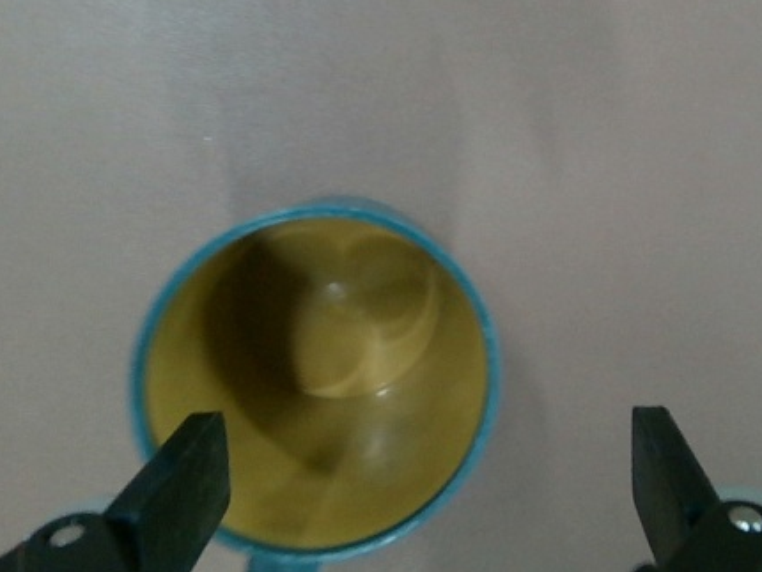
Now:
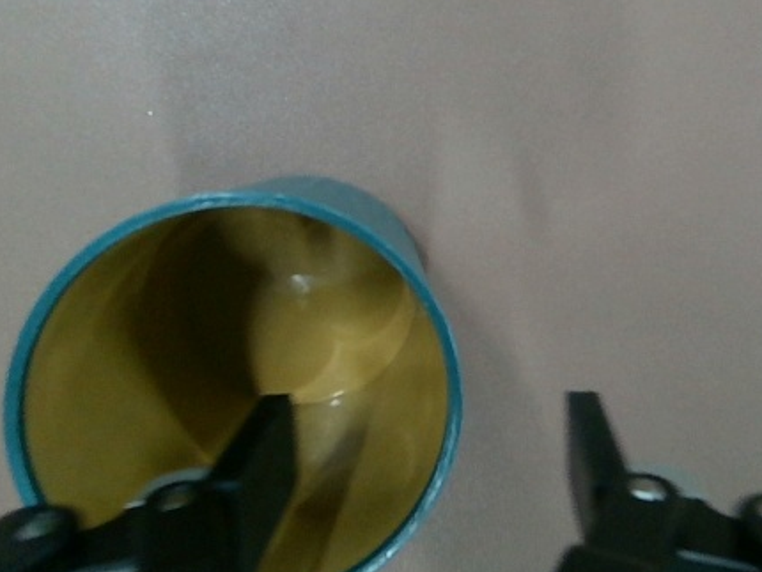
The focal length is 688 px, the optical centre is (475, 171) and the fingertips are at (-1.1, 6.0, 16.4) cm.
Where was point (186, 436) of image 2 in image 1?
[254, 429]
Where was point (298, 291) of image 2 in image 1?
[335, 297]
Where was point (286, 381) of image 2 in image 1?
[326, 379]
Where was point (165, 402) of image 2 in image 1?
[235, 401]
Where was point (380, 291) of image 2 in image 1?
[410, 294]
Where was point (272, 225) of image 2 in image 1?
[315, 236]
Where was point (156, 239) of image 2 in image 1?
[222, 258]
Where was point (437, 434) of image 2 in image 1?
[471, 418]
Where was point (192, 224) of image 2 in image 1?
[249, 241]
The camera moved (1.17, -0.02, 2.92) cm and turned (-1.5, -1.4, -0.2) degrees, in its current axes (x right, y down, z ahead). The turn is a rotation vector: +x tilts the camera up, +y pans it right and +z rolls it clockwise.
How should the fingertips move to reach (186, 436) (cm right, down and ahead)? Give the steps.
Match in image 1: (254, 429)
Lens distortion: small
Without the rotation = (254, 429) rotated by (1.5, 1.4, 0.2) degrees = (274, 406)
Shift in x = 274 − 186 = 88 px
Pixels from centre = 274 − 475 = -201 px
Depth = (focal length × move right − pixels from centre × move ahead) ÷ shift = (688 × 1.17 − (-201) × 2.92) ÷ 88 = (804.96 − (-586.92)) ÷ 88 = 1391.88 ÷ 88 = 15.8 cm
Right of the camera = (x − centre x) × depth ÷ focal length = (186 − 475) × 15.8 ÷ 688 = -6.6 cm
Down from the camera = (y − centre y) × depth ÷ focal length = (436 − 171) × 15.8 ÷ 688 = 6.1 cm
Offset = (right, down, depth) − fingertips = (-6.6, 6.1, 15.8) − (-1.1, 6.0, 16.4) = (-5.5, 0.1, -0.6) cm
Is that point where the fingertips would close? no
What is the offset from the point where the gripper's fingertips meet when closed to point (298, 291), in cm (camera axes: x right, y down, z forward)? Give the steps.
Match in image 1: (335, 297)
Lens distortion: small
Without the rotation = (335, 297) rotated by (1.5, 1.4, 0.2) degrees = (353, 277)
Shift in x = 353 − 298 = 55 px
Pixels from centre = 353 − 475 = -122 px
Depth = (focal length × move right − pixels from centre × move ahead) ÷ shift = (688 × 1.17 − (-122) × 2.92) ÷ 55 = (804.96 − (-356.24)) ÷ 55 = 1161.2 ÷ 55 = 21.1 cm
Right of the camera = (x − centre x) × depth ÷ focal length = (298 − 475) × 21.1 ÷ 688 = -5.4 cm
Down from the camera = (y − centre y) × depth ÷ focal length = (291 − 171) × 21.1 ÷ 688 = 3.7 cm
Offset = (right, down, depth) − fingertips = (-5.4, 3.7, 21.1) − (-1.1, 6.0, 16.4) = (-4.3, -2.3, 4.7) cm
Is that point where the fingertips would close? no
